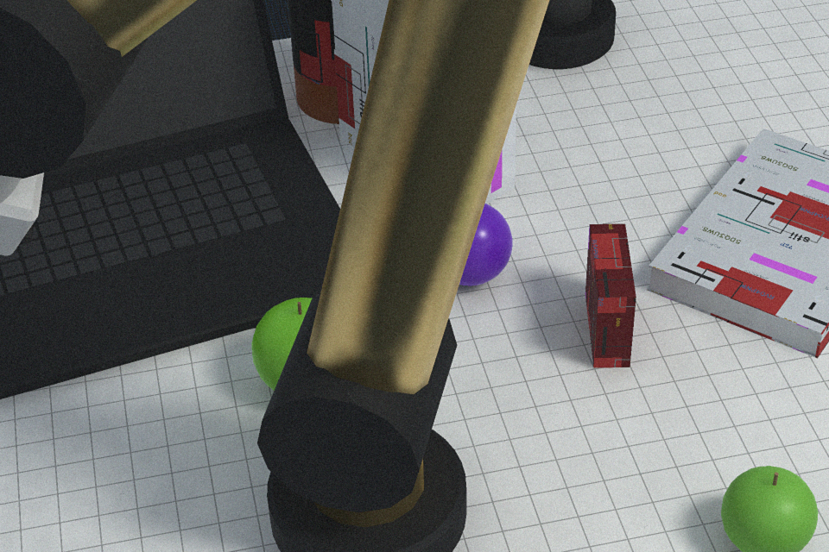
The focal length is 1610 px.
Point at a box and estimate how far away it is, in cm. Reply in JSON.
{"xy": [610, 296], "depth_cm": 113.7}
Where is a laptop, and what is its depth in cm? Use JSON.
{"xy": [169, 210], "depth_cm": 131.3}
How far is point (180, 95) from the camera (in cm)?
137.4
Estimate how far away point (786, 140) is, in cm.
134.2
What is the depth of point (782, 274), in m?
1.22
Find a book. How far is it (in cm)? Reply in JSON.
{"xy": [758, 246], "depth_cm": 124.3}
